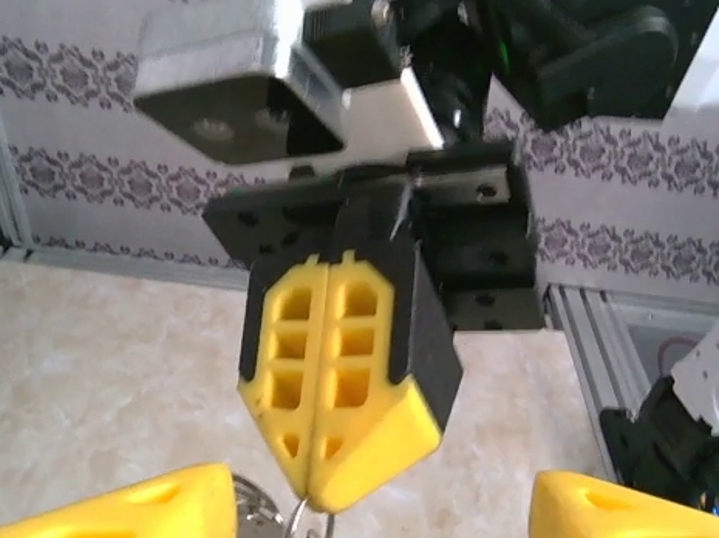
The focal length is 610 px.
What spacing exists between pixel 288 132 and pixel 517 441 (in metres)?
0.547

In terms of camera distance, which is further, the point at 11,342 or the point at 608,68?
the point at 11,342

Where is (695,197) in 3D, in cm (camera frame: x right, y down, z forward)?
(41.8, -8.9, 74.0)

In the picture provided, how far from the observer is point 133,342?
666 mm

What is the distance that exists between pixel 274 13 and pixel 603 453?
0.615m

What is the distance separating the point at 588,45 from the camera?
213 mm

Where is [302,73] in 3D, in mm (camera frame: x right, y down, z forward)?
(-13, -44, 137)

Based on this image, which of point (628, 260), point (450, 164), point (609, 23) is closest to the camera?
point (450, 164)

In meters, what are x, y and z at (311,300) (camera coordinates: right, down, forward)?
(-0.013, 0.009, 0.173)

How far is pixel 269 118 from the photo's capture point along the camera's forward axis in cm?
14.6

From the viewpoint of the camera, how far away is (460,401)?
2.155ft

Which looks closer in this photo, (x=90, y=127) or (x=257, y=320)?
(x=257, y=320)

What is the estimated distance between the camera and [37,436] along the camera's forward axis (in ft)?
1.845

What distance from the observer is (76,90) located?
69.7 centimetres

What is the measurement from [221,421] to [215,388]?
4.1cm

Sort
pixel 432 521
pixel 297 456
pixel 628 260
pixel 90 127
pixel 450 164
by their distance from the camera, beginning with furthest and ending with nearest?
pixel 628 260 → pixel 90 127 → pixel 432 521 → pixel 450 164 → pixel 297 456

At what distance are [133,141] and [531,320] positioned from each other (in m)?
0.647

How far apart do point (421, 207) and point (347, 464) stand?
7.7 centimetres

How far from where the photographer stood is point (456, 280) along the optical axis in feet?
0.653

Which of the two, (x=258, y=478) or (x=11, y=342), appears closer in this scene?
(x=258, y=478)

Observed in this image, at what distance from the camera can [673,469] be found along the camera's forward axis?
52.6cm

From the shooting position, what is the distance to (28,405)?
58.6 centimetres

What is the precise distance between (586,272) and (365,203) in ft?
2.342
